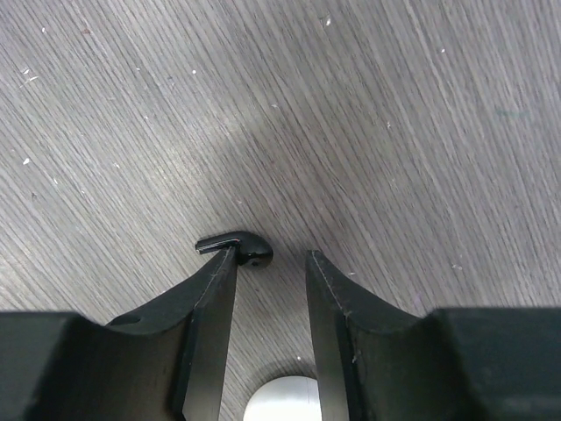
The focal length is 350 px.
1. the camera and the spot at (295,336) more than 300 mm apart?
Nope
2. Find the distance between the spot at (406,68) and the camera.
13.0 cm
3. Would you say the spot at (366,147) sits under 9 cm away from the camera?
Nope
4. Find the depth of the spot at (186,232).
14.9 cm
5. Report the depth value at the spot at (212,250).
14.9 cm
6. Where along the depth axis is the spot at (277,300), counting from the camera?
15.9 cm
